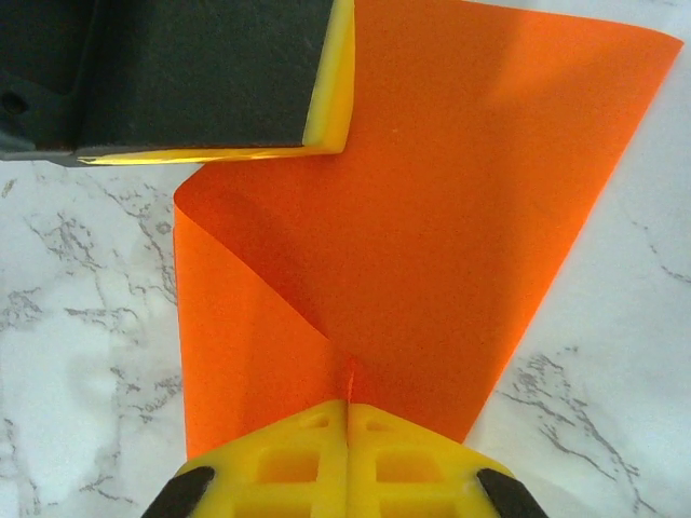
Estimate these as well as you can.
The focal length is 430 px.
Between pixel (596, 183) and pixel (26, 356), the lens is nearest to pixel (596, 183).
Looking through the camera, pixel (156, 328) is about 12.2 cm away.
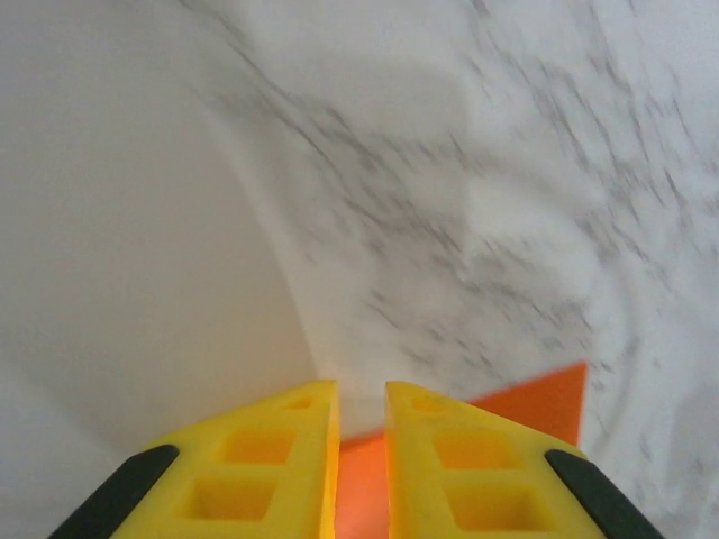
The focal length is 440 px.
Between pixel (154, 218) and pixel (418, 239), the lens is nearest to pixel (154, 218).
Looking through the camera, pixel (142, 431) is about 7.6 cm away.
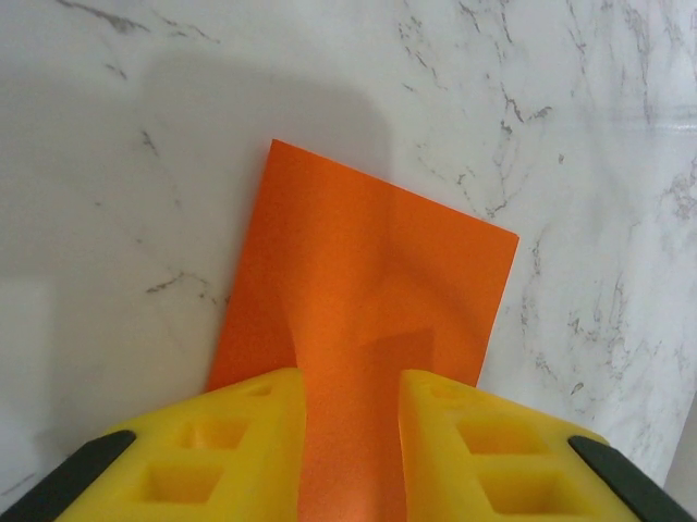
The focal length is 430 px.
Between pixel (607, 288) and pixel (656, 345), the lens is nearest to pixel (607, 288).
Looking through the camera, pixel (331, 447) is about 10.5 cm away.
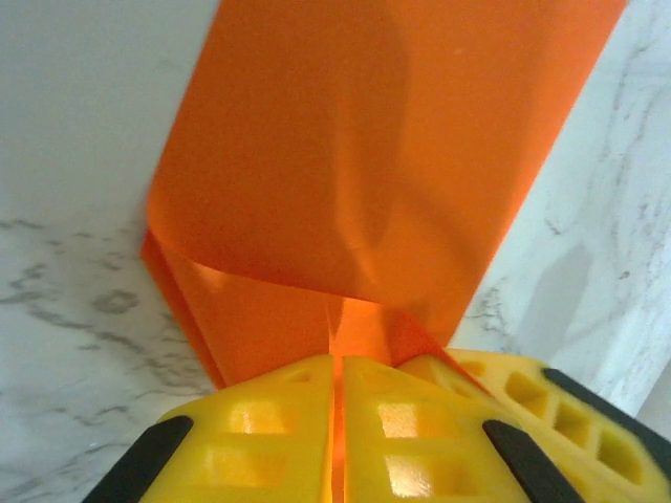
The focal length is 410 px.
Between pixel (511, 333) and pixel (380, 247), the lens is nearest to pixel (380, 247).
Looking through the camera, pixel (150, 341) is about 6.6 cm away.
